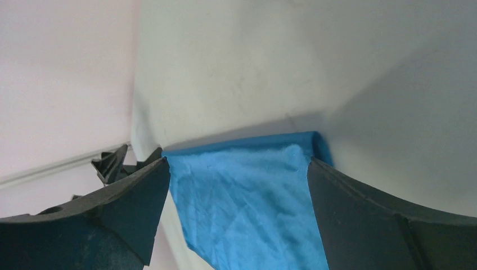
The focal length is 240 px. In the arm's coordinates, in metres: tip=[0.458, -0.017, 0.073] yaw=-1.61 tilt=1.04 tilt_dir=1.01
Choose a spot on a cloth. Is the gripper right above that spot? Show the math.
Cloth: pixel (239, 187)
Going straight down, the gripper lands at: (300, 139)
Gap right in the image ≈ -0.086 m
Gap up in the image ≈ -0.099 m
Image right, in the arm's axes = (cos(yaw), sin(yaw)) = (cos(-1.61), sin(-1.61)) = (-0.039, -0.999)
Image up, in the arm's axes = (-sin(yaw), cos(yaw)) = (0.999, -0.039)
Move = gap right × image right + gap up × image up = -0.086 × (-0.039, -0.999) + (-0.099) × (0.999, -0.039) = (-0.096, 0.090) m
Target = tip + move = (0.458, -0.017) + (-0.096, 0.090) = (0.362, 0.073) m
Length of the move = √((-0.096)² + 0.090²) = 0.132 m
Lined up (within 0.02 m)? 0.132 ≥ 0.02, so no
